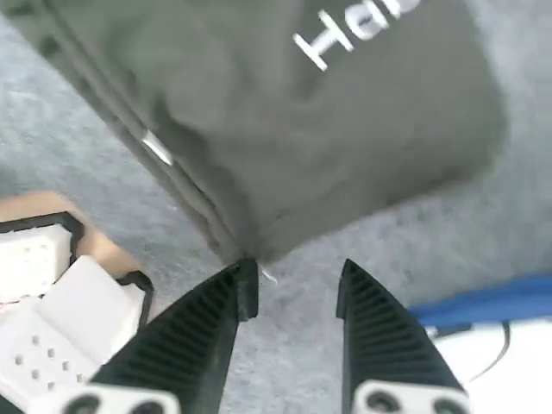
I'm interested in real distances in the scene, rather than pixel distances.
The distance separating pixel (116, 121) and pixel (350, 12) is roughly 4.9 inches.
The direct distance between pixel (163, 16) and pixel (395, 141) works out to 4.7 inches.
Pixel (163, 16) lies at roughly 6.8 inches from the camera.
The z-distance from the camera to pixel (20, 80) is 7.5 inches.
The depth of pixel (350, 12) is 6.5 inches.
Measured from the camera, pixel (395, 141) is 7.4 inches away.
In camera coordinates, pixel (353, 246) has a depth of 8.7 inches.
